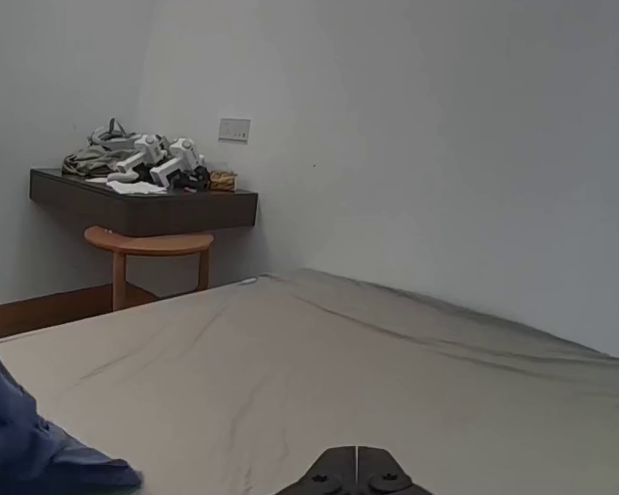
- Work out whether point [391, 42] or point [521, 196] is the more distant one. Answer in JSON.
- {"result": "point [391, 42]"}
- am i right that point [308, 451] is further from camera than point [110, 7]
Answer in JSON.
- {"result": false}
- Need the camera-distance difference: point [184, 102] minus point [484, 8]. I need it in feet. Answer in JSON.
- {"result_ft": 2.6}
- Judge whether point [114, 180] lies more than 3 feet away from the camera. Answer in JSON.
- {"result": true}
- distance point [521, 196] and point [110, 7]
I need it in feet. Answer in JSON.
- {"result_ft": 6.9}
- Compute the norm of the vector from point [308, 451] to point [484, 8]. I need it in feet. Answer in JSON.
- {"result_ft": 4.5}
